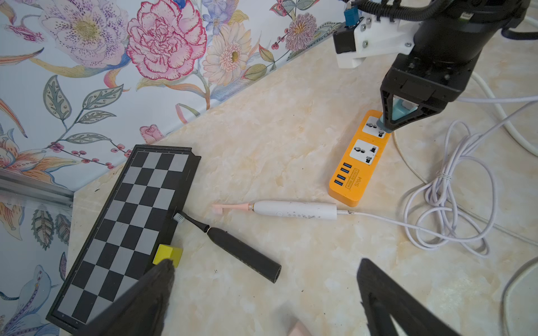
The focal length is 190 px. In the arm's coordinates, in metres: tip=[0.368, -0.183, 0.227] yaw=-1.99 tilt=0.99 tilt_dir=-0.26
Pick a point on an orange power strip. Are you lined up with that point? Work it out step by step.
Orange power strip: pixel (360, 162)
Where the gripper would land if it went straight down: (302, 273)
Error right in the image ≈ 0.105 m
Error up in the image ≈ 0.140 m
Image right, in the arm's axes = (cos(yaw), sin(yaw)) = (cos(-1.99), sin(-1.99)) = (-0.407, -0.913)
Image up, in the arm's axes = (-sin(yaw), cos(yaw)) = (0.913, -0.407)
Move = error right × image right + error up × image up = 0.105 × (-0.407, -0.913) + 0.140 × (0.913, -0.407) = (0.085, -0.153) m
Goal = tip + move = (0.368, -0.183) + (0.085, -0.153) = (0.453, -0.336) m
Distance to move = √(0.085² + (-0.153)²) = 0.175 m
Lined up (within 0.02 m)? 0.175 ≥ 0.02, so no
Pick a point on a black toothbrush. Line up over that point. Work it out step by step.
Black toothbrush: pixel (241, 253)
Where the gripper would land if it went straight down: (302, 273)
Error right in the image ≈ -0.088 m
Error up in the image ≈ 0.026 m
Image right, in the arm's axes = (cos(yaw), sin(yaw)) = (cos(-1.99), sin(-1.99)) = (-0.407, -0.913)
Image up, in the arm's axes = (-sin(yaw), cos(yaw)) = (0.913, -0.407)
Move = error right × image right + error up × image up = -0.088 × (-0.407, -0.913) + 0.026 × (0.913, -0.407) = (0.060, 0.070) m
Goal = tip + move = (0.368, -0.183) + (0.060, 0.070) = (0.428, -0.113) m
Distance to move = √(0.060² + 0.070²) = 0.092 m
Lined up to begin with (within 0.02 m)? 0.092 ≥ 0.02, so no
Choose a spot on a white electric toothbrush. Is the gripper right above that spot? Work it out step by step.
White electric toothbrush: pixel (294, 210)
Where the gripper would land if it went straight down: (302, 273)
Error right in the image ≈ -0.003 m
Error up in the image ≈ 0.084 m
Image right, in the arm's axes = (cos(yaw), sin(yaw)) = (cos(-1.99), sin(-1.99)) = (-0.407, -0.913)
Image up, in the arm's axes = (-sin(yaw), cos(yaw)) = (0.913, -0.407)
Move = error right × image right + error up × image up = -0.003 × (-0.407, -0.913) + 0.084 × (0.913, -0.407) = (0.078, -0.031) m
Goal = tip + move = (0.368, -0.183) + (0.078, -0.031) = (0.446, -0.214) m
Distance to move = √(0.078² + (-0.031)²) = 0.084 m
Lined up (within 0.02 m)? 0.084 ≥ 0.02, so no
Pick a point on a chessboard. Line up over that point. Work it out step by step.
Chessboard: pixel (122, 226)
Where the gripper would land if it went straight down: (302, 273)
Error right in the image ≈ -0.320 m
Error up in the image ≈ 0.075 m
Image right, in the arm's axes = (cos(yaw), sin(yaw)) = (cos(-1.99), sin(-1.99)) = (-0.407, -0.913)
Image up, in the arm's axes = (-sin(yaw), cos(yaw)) = (0.913, -0.407)
Move = error right × image right + error up × image up = -0.320 × (-0.407, -0.913) + 0.075 × (0.913, -0.407) = (0.199, 0.262) m
Goal = tip + move = (0.368, -0.183) + (0.199, 0.262) = (0.567, 0.079) m
Distance to move = √(0.199² + 0.262²) = 0.329 m
Lined up to begin with (within 0.02 m)? 0.329 ≥ 0.02, so no
